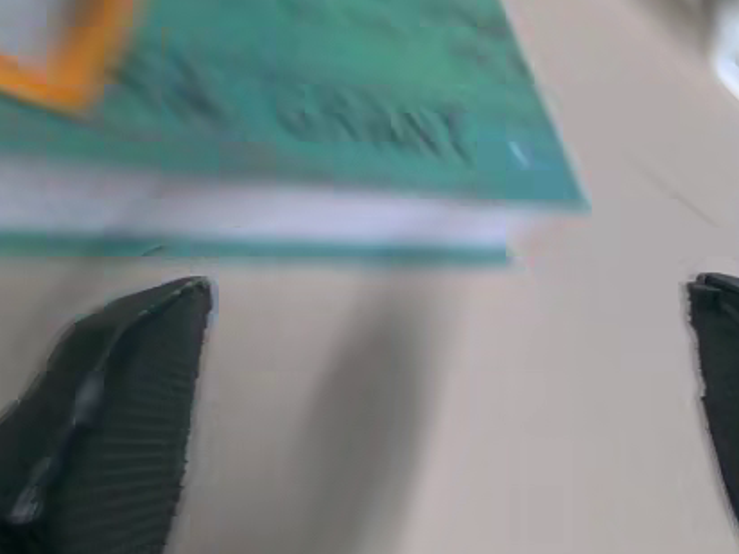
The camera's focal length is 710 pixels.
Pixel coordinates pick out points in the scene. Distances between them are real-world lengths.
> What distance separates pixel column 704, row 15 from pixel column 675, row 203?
19.0 centimetres.
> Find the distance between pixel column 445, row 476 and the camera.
15.0 centimetres.
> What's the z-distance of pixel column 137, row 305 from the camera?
8.3 centimetres.
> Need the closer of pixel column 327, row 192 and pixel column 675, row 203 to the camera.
Pixel column 327, row 192.
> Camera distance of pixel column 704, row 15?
40.4 centimetres.
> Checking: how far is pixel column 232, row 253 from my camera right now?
14.3 centimetres.
